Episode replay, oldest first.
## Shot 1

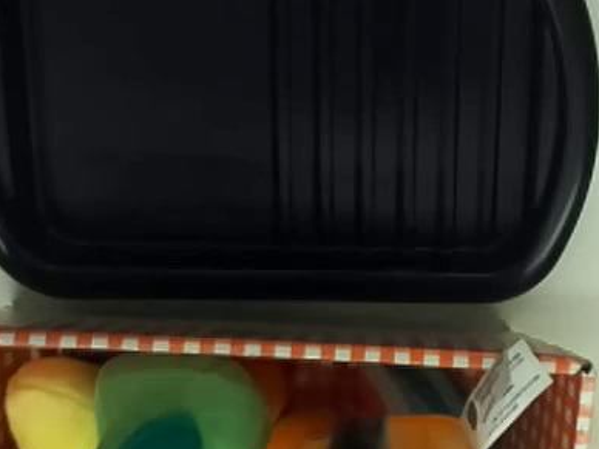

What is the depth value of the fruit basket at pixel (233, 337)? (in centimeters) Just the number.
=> 42.0
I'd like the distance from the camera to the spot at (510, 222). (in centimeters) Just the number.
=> 47.9
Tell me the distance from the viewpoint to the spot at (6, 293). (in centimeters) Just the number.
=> 51.4
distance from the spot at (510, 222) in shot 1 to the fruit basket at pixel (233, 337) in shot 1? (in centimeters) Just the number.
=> 13.5
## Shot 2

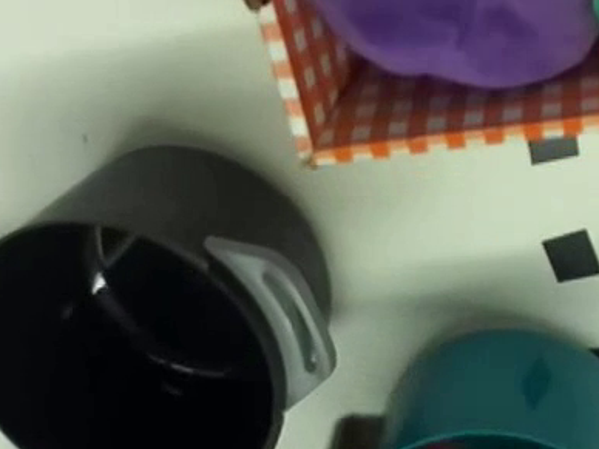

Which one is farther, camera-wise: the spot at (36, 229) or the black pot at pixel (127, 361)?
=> black pot at pixel (127, 361)
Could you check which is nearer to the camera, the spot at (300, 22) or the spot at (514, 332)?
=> spot at (300, 22)
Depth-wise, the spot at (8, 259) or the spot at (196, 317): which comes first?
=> spot at (8, 259)
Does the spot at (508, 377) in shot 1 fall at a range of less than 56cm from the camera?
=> Yes
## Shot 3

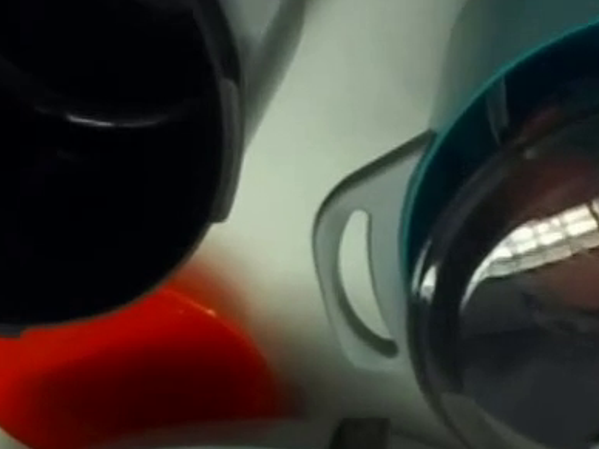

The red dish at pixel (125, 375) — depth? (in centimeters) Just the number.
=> 35.7
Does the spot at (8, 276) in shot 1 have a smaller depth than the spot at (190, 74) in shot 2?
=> No
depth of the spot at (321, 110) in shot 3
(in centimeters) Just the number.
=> 30.7
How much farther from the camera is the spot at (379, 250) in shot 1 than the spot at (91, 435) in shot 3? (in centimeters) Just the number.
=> 11.5
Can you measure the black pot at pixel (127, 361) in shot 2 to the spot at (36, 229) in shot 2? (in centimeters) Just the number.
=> 10.4
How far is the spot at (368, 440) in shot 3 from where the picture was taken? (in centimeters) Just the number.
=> 14.5
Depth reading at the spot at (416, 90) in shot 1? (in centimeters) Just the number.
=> 47.1
